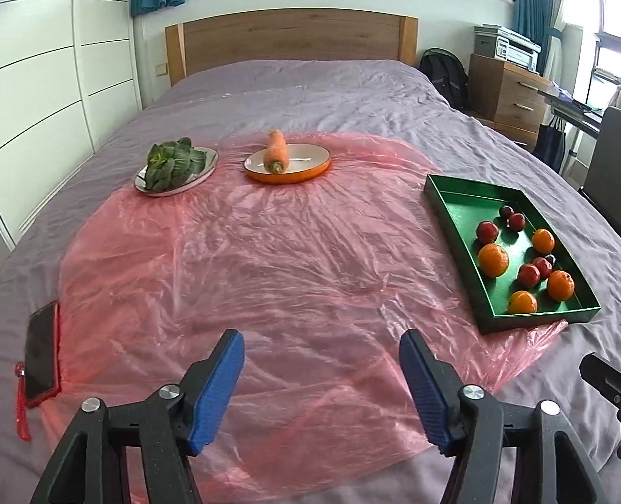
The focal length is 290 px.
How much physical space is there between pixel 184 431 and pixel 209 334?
22.6cm

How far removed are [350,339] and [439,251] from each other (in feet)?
0.578

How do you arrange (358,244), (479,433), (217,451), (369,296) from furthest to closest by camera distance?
(358,244) > (369,296) > (217,451) > (479,433)

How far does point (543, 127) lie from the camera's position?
120.2 centimetres

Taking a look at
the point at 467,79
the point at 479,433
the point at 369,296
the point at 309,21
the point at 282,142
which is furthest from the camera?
the point at 467,79

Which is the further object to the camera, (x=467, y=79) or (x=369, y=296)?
(x=467, y=79)

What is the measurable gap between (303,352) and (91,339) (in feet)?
0.832

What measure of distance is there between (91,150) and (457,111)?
1760 millimetres

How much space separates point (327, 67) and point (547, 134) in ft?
4.464

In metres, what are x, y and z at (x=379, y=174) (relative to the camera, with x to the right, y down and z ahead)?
(0.122, -0.137, 0.487)

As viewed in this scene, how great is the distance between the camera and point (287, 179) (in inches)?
19.56

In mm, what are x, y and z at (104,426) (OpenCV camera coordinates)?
(-58, 48, 53)

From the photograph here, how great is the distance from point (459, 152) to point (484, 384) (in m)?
0.624

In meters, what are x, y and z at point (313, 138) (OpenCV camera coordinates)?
(0.006, -0.256, 0.615)

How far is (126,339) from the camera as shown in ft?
0.858

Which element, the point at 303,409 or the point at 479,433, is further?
the point at 303,409

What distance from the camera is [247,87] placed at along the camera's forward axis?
115.1 cm

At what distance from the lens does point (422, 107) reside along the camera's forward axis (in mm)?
1027

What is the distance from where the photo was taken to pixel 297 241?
1.228 ft

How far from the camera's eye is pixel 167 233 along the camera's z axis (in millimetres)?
393

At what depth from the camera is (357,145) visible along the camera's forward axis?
57.2 centimetres

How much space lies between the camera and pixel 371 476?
168 millimetres

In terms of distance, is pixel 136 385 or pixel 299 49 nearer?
pixel 136 385
